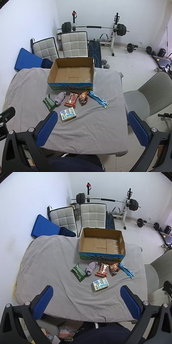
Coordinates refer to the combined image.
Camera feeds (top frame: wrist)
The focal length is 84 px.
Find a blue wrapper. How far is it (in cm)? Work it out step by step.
Position in the image: (98, 99)
Edges: (88, 92), (107, 105)
Span in pixels = √((107 − 88)² + (105 − 92)²) = 23 px
True span ≈ 13.7 cm
Distance from the camera = focal length × true span ÷ span in pixels = 84 × 13.7 ÷ 23 = 50.0 cm
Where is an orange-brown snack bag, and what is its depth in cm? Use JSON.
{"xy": [83, 99], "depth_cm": 47.2}
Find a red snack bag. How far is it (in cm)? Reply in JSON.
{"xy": [71, 99], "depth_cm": 48.7}
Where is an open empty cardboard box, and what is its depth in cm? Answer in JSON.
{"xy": [71, 74], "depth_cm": 59.3}
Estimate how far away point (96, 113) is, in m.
0.462
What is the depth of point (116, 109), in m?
0.476
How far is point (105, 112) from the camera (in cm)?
46.6
